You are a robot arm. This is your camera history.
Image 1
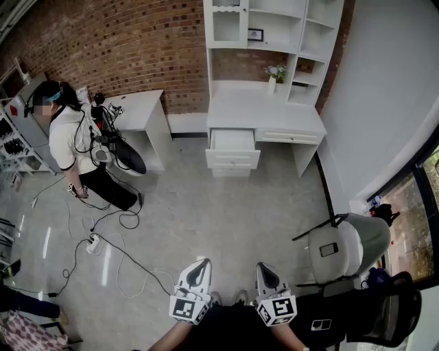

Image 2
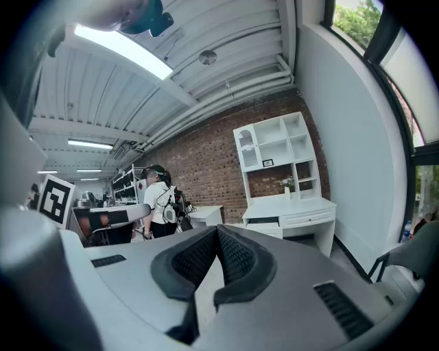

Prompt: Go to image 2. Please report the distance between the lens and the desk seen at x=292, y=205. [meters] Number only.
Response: 1.03

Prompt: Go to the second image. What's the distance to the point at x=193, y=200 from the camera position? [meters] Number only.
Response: 2.16

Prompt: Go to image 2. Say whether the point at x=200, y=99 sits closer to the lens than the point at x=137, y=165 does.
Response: Yep

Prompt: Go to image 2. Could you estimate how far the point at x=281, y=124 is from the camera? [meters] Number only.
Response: 1.23

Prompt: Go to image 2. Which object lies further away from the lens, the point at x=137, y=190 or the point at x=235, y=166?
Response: point at x=137, y=190

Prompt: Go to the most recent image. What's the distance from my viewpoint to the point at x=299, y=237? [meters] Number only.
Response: 1.26

